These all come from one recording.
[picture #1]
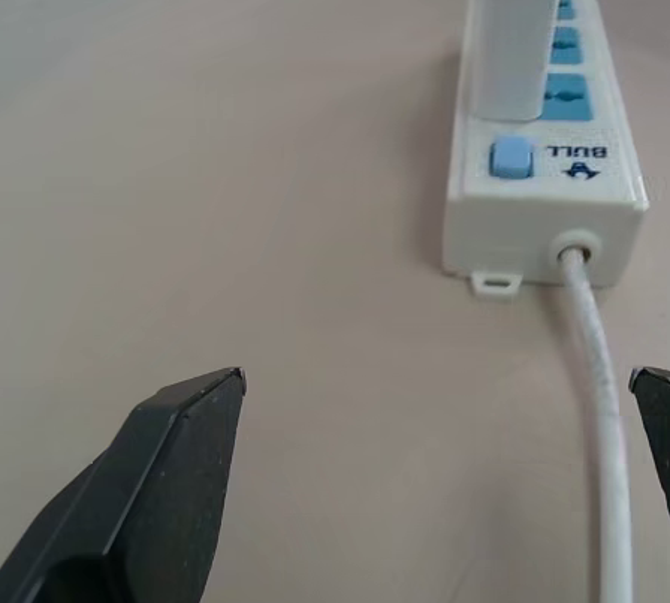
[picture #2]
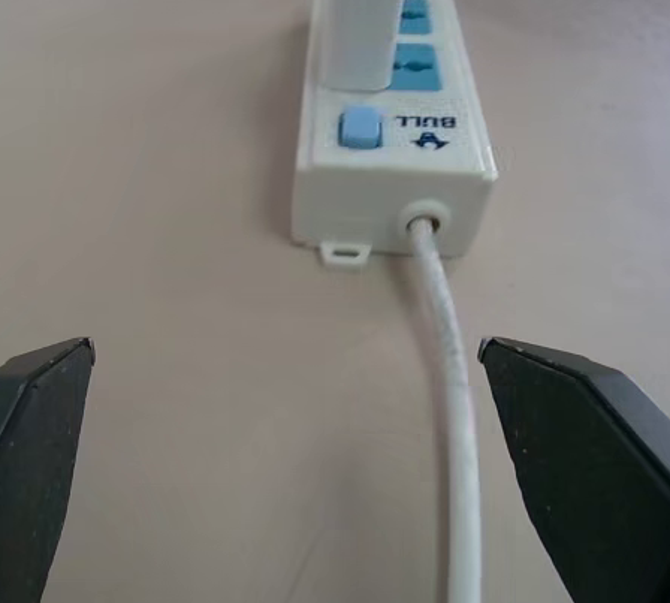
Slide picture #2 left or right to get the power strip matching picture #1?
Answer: right
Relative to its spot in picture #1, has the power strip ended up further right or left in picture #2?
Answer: left
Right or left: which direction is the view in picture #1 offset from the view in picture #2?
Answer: left
